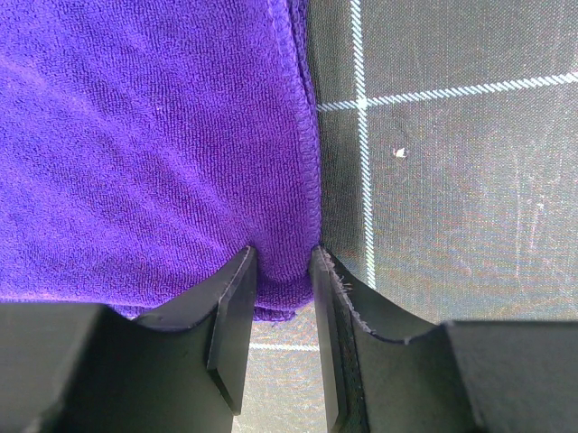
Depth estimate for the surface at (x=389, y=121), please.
Looks like 129 millimetres.
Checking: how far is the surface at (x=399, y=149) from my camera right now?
131 millimetres.
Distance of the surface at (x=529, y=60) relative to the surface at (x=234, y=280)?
It's about 118 millimetres.
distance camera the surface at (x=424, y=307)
Maybe 149 millimetres.
